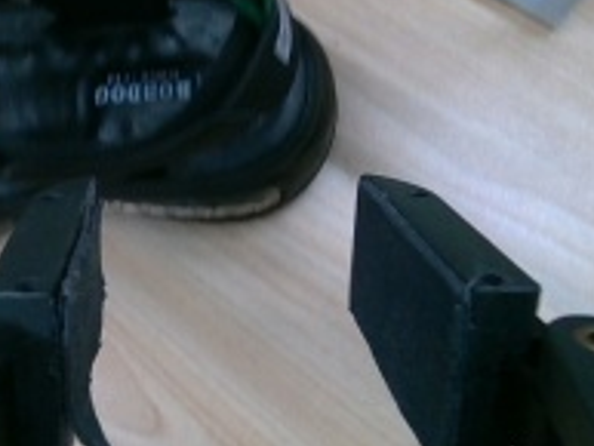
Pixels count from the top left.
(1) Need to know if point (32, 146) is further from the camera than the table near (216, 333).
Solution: No.
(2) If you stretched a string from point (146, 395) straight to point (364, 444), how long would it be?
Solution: 6.6 cm.
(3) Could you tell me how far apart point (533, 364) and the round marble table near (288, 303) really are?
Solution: I don't see any round marble table in this image.
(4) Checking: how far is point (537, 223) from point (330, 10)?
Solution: 9.7 cm.
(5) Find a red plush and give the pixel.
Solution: This image doesn't seem to have a red plush in it.
